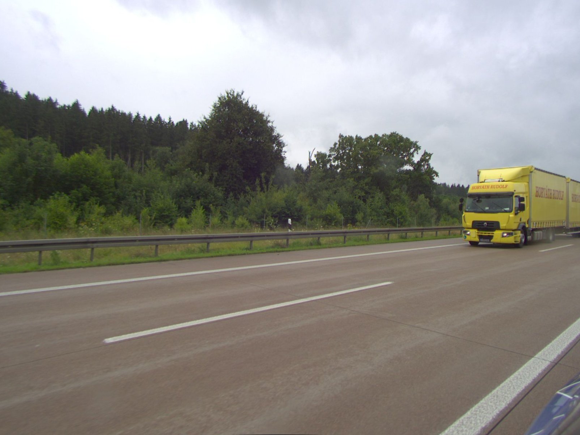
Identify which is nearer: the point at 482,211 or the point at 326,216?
the point at 482,211

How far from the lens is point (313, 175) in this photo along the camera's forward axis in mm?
43673

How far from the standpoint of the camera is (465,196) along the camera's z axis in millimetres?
19173

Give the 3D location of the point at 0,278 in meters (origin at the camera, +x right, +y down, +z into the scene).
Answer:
(-6.52, 1.31, 7.91)

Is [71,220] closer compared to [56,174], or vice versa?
[71,220]

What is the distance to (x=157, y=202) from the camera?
30.1m

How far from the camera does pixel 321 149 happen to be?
66.5m

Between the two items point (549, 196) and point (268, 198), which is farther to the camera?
point (268, 198)

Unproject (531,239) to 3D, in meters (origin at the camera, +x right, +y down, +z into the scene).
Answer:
(12.05, 1.05, 18.40)

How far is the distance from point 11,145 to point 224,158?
816 inches

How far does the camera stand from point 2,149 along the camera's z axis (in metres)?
28.5

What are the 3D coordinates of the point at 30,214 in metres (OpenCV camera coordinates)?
(-18.24, -0.22, 24.68)

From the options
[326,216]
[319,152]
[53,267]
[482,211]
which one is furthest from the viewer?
[319,152]

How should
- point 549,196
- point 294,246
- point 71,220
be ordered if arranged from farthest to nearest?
1. point 71,220
2. point 549,196
3. point 294,246

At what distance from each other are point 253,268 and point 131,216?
22.2 meters

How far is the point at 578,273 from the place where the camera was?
30.8 ft

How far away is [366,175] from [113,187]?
3759cm

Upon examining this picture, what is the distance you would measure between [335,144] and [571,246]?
47138mm

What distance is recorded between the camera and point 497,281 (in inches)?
324

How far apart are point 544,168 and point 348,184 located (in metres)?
34.4

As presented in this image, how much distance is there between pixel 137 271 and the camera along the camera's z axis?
8.92 m

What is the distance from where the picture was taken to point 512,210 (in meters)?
17.2

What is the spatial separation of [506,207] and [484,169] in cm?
312
